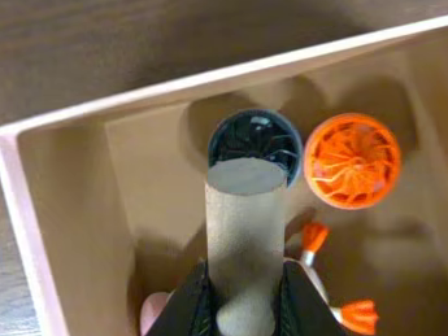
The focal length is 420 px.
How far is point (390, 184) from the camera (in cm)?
22.9
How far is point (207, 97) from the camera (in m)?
0.255
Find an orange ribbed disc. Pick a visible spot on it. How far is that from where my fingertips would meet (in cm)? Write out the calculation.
Where the fingertips would meet: pixel (247, 285), depth ≈ 9.5 cm
Orange ribbed disc: pixel (351, 152), depth ≈ 22.8 cm
Ahead = object depth − fingertip depth = 22.8 − 9.5 = 13.3 cm
Right of the fingertips ≈ 5.5 cm
Down from the fingertips ≈ -2.5 cm
Distance = √(ahead² + right² + down²) = √(13.3² + 5.5² + (-2.5)²) = 14.6 cm
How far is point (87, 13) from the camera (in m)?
0.259
